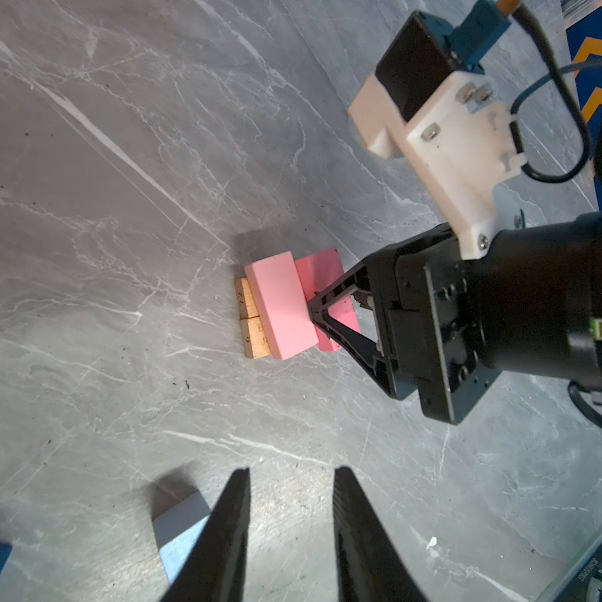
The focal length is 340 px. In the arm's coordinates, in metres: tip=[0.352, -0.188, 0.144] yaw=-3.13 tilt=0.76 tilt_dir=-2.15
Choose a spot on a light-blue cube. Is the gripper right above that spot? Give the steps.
Light-blue cube: pixel (183, 526)
Spot straight below the gripper: (187, 412)
Offset right in the image ≈ -0.005 m
Offset up in the image ≈ -0.050 m
Image right, in the arm's axes = (cos(yaw), sin(yaw)) = (cos(-3.13), sin(-3.13)) = (-1.000, -0.012)
Image up, in the arm's axes = (-sin(yaw), cos(yaw)) = (0.012, -1.000)
Move = offset right × image right + offset up × image up = -0.005 × (-1.000, -0.012) + (-0.050) × (0.012, -1.000) = (0.004, 0.050) m
Target = tip + move = (0.352, -0.188) + (0.004, 0.050) = (0.356, -0.138) m
Length of the move = √(0.004² + 0.050²) = 0.050 m
Lined up (within 0.02 m)? 0.050 ≥ 0.02, so no
